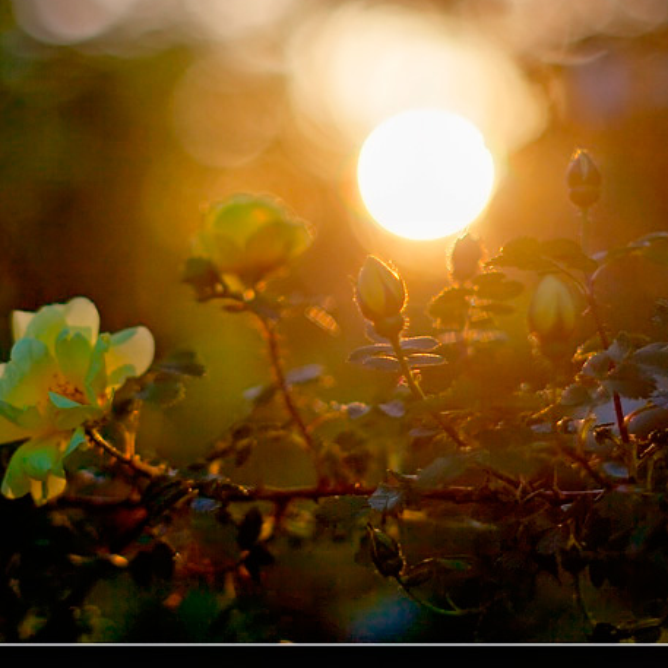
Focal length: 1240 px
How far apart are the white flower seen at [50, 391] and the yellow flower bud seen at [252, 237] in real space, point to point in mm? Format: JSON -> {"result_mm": 66}
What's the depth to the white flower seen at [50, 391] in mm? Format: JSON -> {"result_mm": 308}
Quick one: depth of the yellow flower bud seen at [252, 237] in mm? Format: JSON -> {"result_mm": 294}
